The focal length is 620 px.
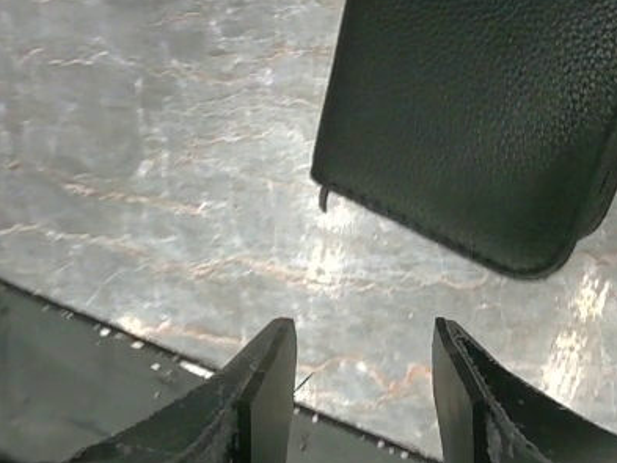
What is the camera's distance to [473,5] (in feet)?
0.629

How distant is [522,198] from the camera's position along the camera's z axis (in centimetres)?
19.2

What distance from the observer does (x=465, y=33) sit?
0.194 meters

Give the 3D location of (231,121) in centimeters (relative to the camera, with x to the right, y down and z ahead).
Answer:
(-3.1, -4.5, 25.8)

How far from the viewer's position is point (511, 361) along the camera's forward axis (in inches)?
9.50

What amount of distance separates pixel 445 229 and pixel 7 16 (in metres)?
0.216

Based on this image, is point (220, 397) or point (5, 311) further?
point (5, 311)

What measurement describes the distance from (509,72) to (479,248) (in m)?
0.058

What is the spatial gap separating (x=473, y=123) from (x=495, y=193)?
0.024 meters

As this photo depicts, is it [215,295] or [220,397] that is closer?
[220,397]

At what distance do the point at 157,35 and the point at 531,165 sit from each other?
0.161m

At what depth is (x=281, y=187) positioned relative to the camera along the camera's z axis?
258 mm

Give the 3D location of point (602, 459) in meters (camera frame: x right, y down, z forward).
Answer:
(0.033, 0.025, 0.065)

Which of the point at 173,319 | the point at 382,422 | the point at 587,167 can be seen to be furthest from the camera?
the point at 173,319

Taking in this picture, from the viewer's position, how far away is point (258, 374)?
0.107m

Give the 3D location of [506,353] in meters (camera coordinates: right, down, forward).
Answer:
(0.080, 0.050, 0.241)

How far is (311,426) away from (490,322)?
0.101 metres

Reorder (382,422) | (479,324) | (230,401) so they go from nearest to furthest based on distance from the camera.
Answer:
(230,401) < (479,324) < (382,422)

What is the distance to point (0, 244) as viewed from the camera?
1.071 ft

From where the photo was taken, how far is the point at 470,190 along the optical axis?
0.201 m

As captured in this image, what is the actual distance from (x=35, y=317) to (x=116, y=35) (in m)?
0.154

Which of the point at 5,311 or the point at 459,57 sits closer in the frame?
the point at 459,57

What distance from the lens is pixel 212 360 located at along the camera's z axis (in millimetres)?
297
